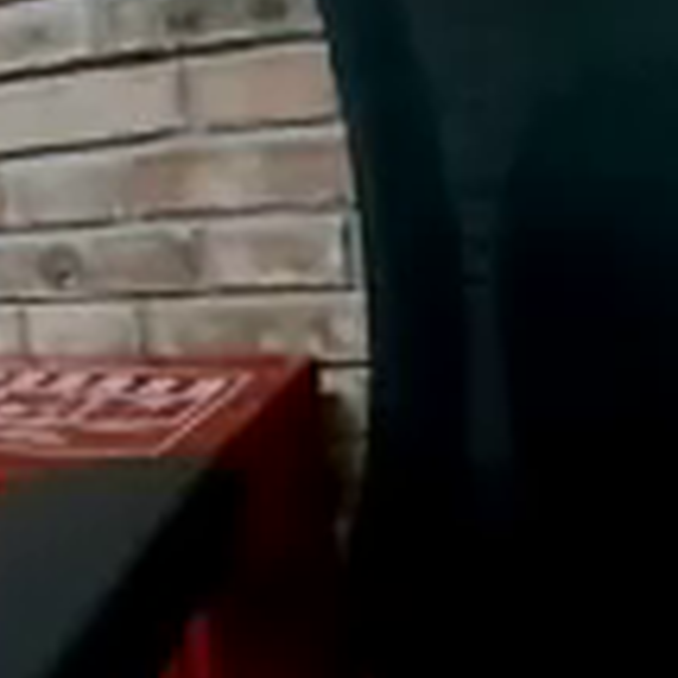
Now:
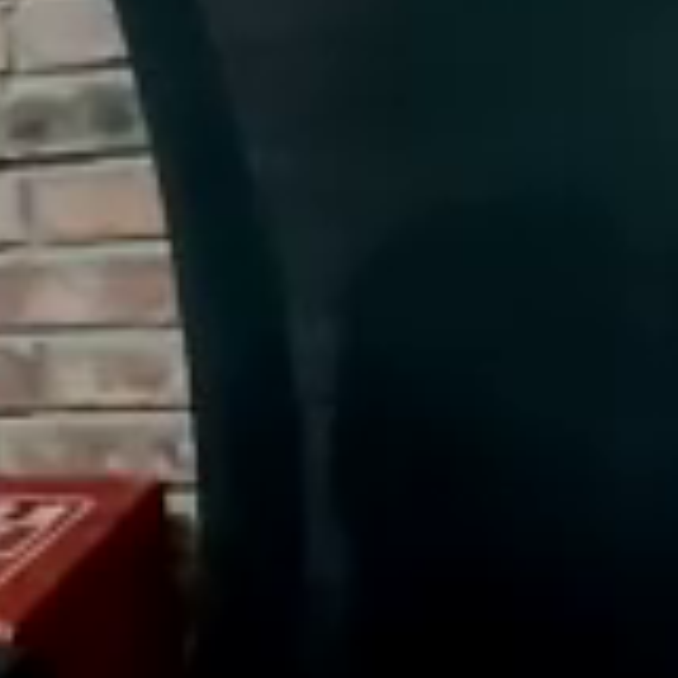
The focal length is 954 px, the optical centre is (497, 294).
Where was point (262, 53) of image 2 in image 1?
out of view
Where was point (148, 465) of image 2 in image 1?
[303, 344]
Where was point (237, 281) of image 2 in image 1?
[404, 145]
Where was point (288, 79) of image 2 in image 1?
out of view
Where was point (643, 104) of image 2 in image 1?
out of view
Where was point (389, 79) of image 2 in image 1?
out of view
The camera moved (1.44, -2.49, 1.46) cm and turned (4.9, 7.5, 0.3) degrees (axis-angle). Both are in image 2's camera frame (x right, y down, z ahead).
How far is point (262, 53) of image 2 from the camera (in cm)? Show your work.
In image 1: out of view, so can't triangulate
Depth by eye ≈ 41.5 cm
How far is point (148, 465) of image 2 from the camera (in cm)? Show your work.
In image 1: (303, 344)
Lens distortion: too large to triangulate
Depth by eye ≈ 64.4 cm
